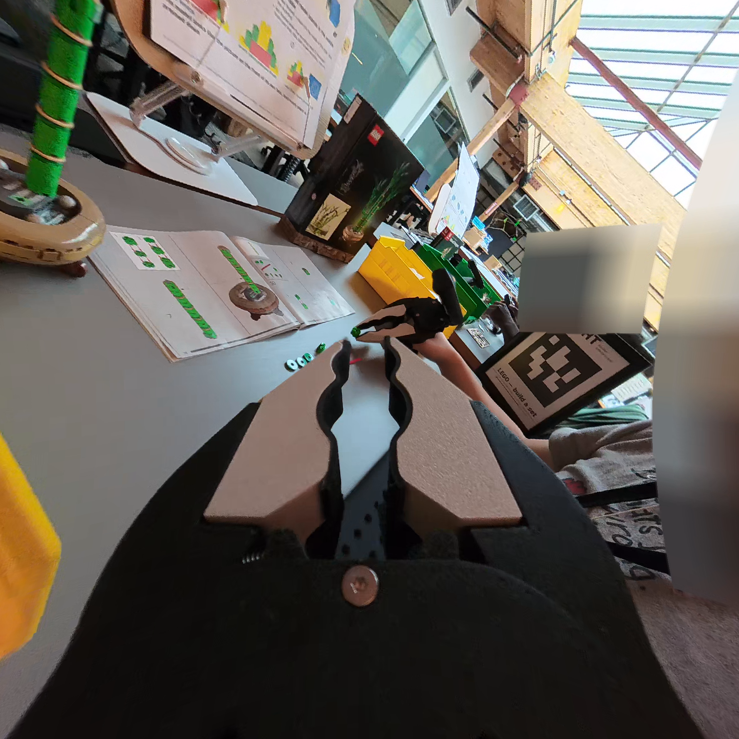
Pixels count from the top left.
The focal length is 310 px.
Checking: how far is point (24, 136) from point (377, 425) (centimeters)?
51.6 cm
From the camera's point of view, which is nearer: point (24, 136) or point (351, 318)?
point (24, 136)
Give me the depth of point (301, 72). Use centimeters.
48.6 cm
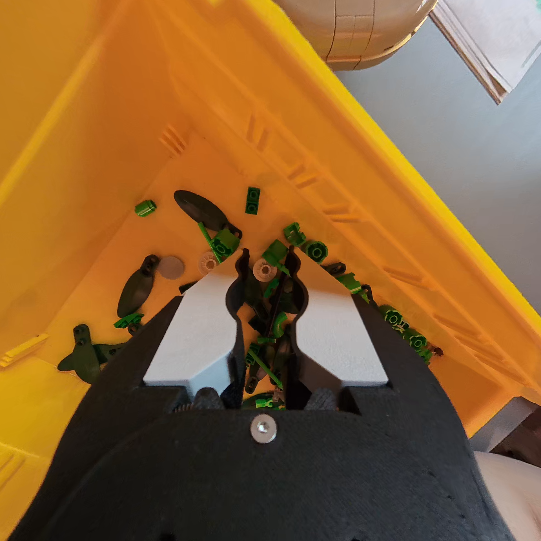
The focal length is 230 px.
Checking: how far is point (373, 111) from point (443, 144) (centimeters)?
5.9 cm
From the camera's point of view, which is nearer: point (347, 226) or point (360, 81)?
point (347, 226)
Give me the depth of point (281, 385). Use centimeters.
17.7 cm
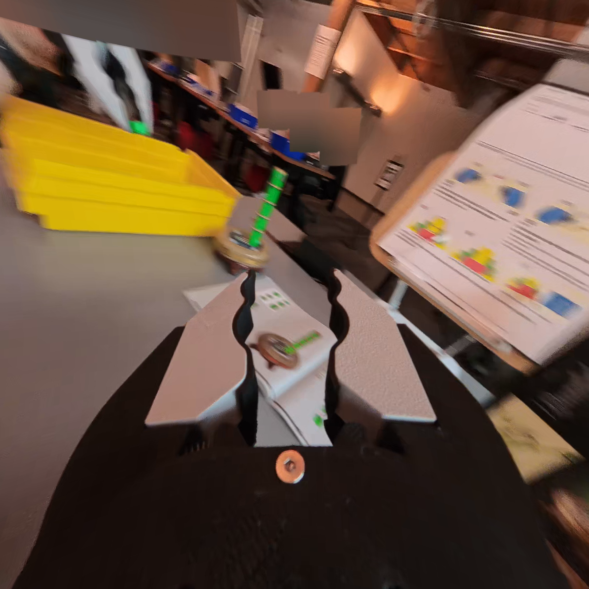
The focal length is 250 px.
Checking: how far is point (458, 235) from point (233, 368) (centimeters)?
46.2 cm
From the camera's point of view, which is nearer: point (233, 368) or point (183, 128)?
point (233, 368)
Give me the depth of point (575, 267). Use centimeters.
33.8 cm
